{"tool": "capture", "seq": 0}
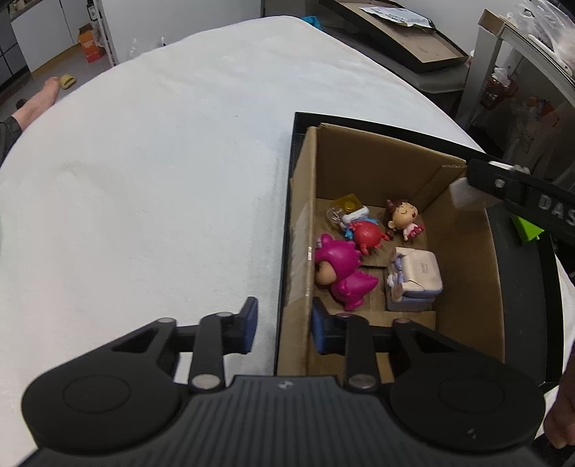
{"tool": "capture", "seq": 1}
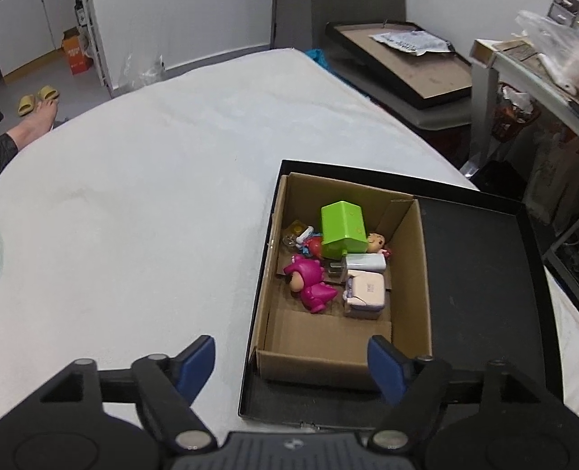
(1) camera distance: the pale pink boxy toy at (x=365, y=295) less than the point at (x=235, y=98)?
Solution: Yes.
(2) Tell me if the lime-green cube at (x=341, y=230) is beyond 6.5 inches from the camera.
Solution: Yes.
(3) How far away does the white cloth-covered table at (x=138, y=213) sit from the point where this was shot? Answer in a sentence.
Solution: The white cloth-covered table at (x=138, y=213) sits 18 inches from the camera.
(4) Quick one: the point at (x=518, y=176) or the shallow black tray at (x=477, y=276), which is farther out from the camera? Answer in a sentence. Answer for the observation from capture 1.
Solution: Measured from the camera, the farther of the shallow black tray at (x=477, y=276) and the point at (x=518, y=176) is the point at (x=518, y=176).
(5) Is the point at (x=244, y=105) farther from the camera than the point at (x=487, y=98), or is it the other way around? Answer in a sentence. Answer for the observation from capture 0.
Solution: Depth comparison of the point at (x=244, y=105) and the point at (x=487, y=98): the farther is the point at (x=487, y=98).
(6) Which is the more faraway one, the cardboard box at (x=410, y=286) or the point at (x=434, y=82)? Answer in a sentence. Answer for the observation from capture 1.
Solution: Comparing how far the cardboard box at (x=410, y=286) and the point at (x=434, y=82) are from the camera, the farther is the point at (x=434, y=82).
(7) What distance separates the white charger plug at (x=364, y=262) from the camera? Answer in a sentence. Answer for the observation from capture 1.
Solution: The white charger plug at (x=364, y=262) lies at roughly 14 inches from the camera.
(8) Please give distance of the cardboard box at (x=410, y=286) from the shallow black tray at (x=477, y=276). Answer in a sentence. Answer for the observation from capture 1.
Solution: The shallow black tray at (x=477, y=276) lies at a distance from the cardboard box at (x=410, y=286) of about 6 inches.
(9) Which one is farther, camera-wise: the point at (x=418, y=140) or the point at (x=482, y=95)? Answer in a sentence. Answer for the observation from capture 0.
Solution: When the point at (x=418, y=140) and the point at (x=482, y=95) are compared by camera distance, the farther is the point at (x=482, y=95).
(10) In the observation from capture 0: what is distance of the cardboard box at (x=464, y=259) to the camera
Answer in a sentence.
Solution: Looking through the camera, the cardboard box at (x=464, y=259) is about 8 inches away.
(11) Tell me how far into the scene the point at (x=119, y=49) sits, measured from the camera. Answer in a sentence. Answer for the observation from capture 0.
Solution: The distance from the camera to the point at (x=119, y=49) is 36 inches.
